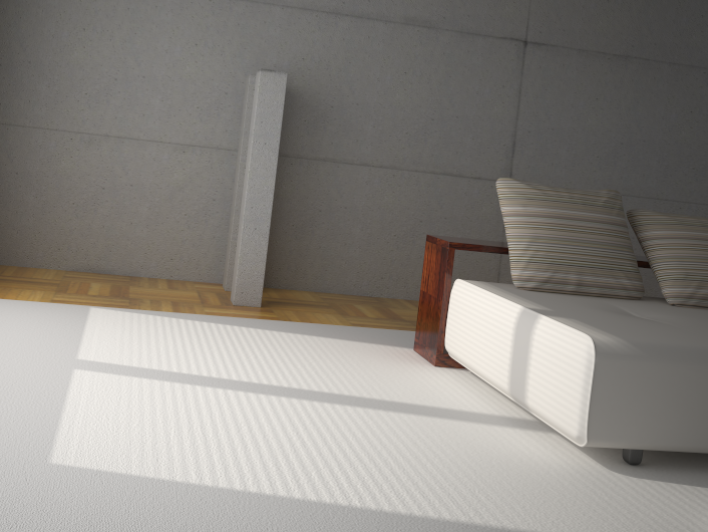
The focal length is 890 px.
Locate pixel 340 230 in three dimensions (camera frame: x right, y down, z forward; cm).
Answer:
(-11, -30, 742)

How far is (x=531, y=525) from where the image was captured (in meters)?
3.03

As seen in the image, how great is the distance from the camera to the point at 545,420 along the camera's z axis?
13.1 feet

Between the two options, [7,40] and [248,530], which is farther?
[7,40]

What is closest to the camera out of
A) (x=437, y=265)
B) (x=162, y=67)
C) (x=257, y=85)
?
(x=437, y=265)

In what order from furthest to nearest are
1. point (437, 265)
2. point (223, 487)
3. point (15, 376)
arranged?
point (437, 265), point (15, 376), point (223, 487)

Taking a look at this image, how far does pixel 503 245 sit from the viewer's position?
17.5ft

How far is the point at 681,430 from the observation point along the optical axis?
3.76 meters

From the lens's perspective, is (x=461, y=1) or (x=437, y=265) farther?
(x=461, y=1)

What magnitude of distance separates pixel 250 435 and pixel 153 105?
13.3 feet

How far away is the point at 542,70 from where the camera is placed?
765 cm

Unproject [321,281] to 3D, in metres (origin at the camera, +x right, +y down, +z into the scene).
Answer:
(-0.27, 0.12, 7.44)

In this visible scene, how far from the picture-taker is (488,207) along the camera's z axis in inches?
303

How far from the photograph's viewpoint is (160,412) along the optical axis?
12.1 feet

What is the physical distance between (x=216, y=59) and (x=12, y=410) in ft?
13.6

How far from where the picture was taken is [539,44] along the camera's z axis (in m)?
7.61

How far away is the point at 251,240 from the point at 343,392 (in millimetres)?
2190

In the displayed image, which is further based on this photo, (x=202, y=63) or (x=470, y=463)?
(x=202, y=63)

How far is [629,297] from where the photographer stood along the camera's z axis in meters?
5.07

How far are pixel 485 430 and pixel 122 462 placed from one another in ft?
5.50

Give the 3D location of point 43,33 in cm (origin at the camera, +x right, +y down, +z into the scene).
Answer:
(-241, -179, 662)

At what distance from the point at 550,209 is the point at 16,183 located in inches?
161

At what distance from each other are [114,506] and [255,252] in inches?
145
